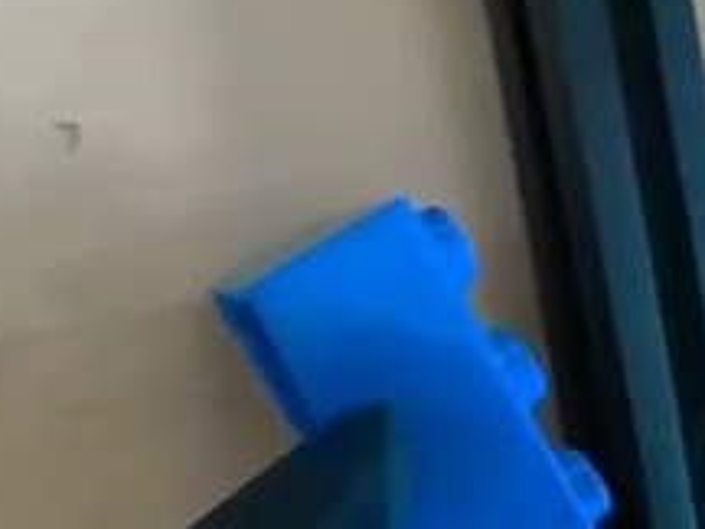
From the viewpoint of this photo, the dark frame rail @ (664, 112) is 5.5 inches away.
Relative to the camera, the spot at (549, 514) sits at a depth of 4.4 inches.
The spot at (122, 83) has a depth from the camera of 5.1 inches.
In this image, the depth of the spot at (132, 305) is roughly 5.1 inches.
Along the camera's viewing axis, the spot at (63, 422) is 5.0 inches out.
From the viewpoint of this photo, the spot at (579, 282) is 5.5 inches away.
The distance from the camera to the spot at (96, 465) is 5.0 inches.
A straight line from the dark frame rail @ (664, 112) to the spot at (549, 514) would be 2.3 inches long.
